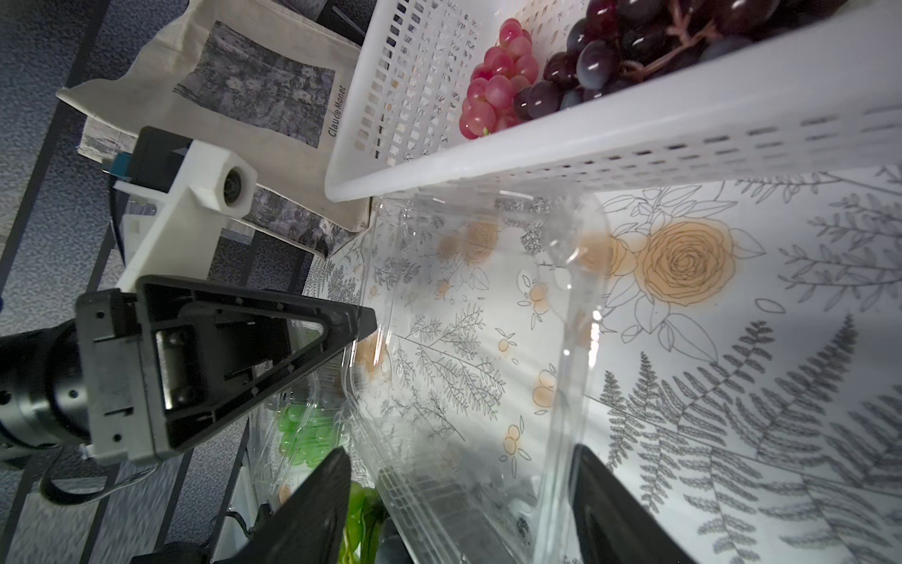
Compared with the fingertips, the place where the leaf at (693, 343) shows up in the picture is higher.
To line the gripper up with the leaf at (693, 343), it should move 105 mm to the right and 3 mm up.
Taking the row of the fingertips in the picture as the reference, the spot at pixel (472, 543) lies below it.
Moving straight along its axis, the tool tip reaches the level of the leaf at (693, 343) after 53 mm.
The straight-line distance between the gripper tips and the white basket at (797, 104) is 108 mm.
